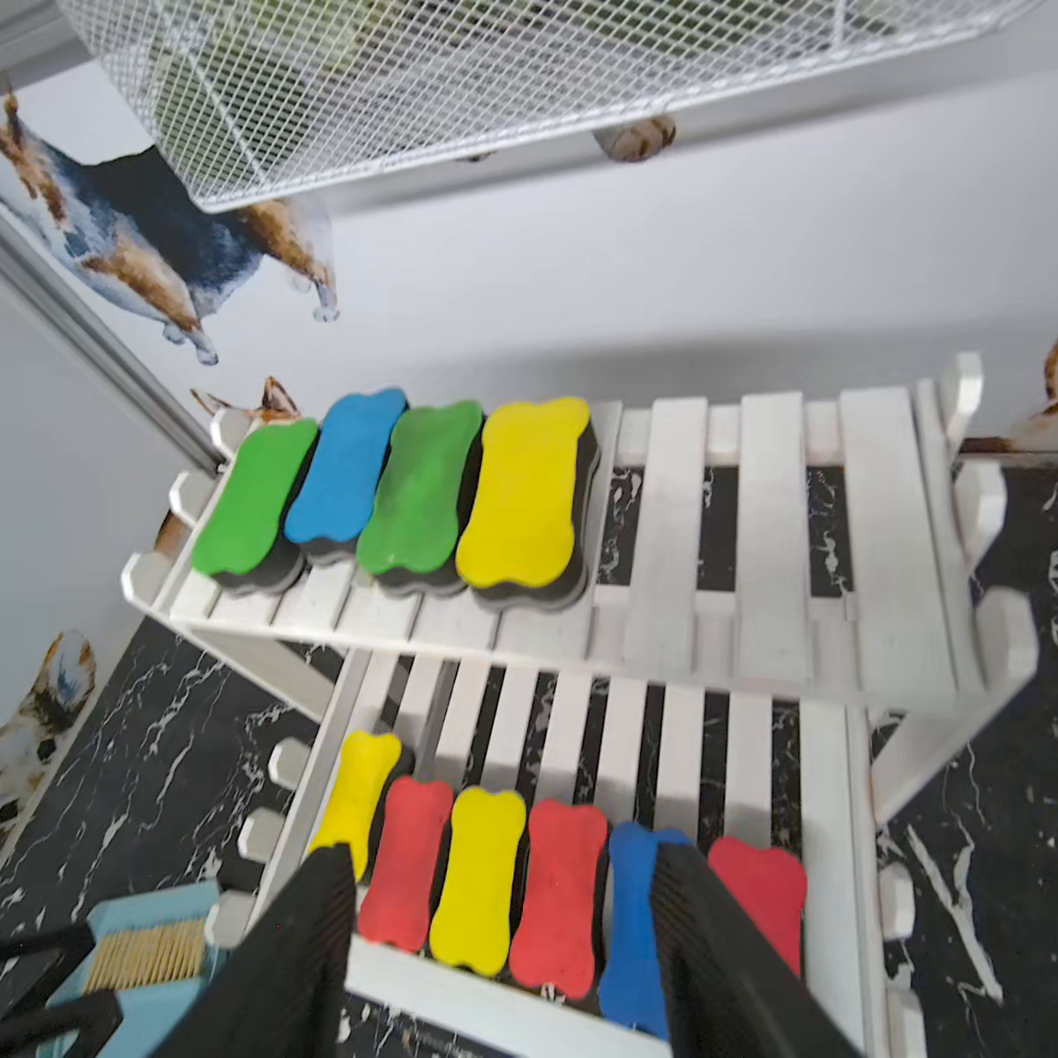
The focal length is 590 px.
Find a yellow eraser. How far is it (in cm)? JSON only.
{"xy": [473, 916], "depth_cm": 26.8}
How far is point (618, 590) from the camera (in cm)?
19.1
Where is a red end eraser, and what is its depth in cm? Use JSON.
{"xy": [420, 802], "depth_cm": 30.3}
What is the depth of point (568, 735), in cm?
32.0
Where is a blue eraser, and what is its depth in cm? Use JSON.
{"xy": [339, 494], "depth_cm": 22.3}
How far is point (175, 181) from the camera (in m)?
0.49
